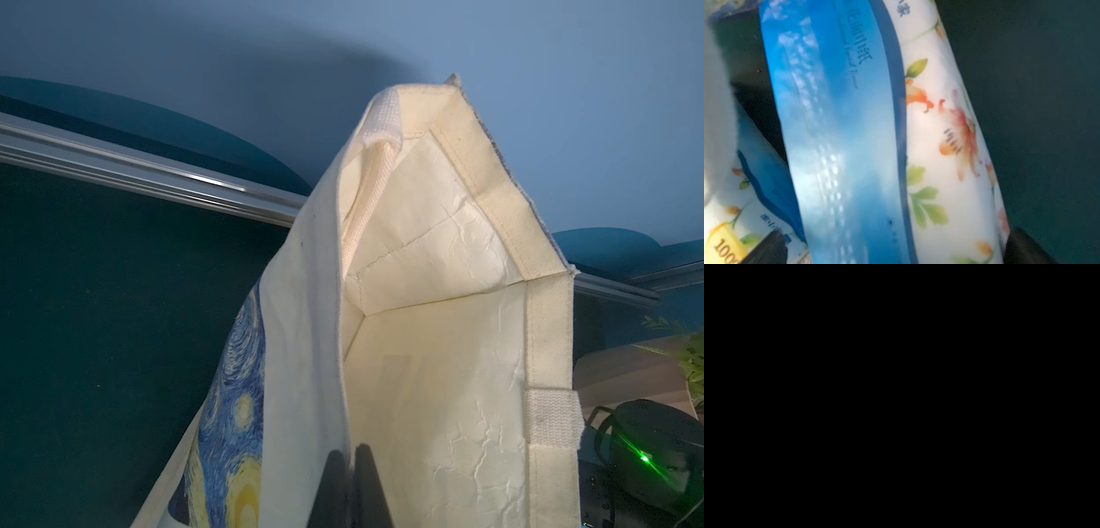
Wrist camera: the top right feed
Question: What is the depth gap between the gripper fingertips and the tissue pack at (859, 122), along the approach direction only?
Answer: 1.1 cm.

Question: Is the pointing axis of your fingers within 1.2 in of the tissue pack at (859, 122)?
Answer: No.

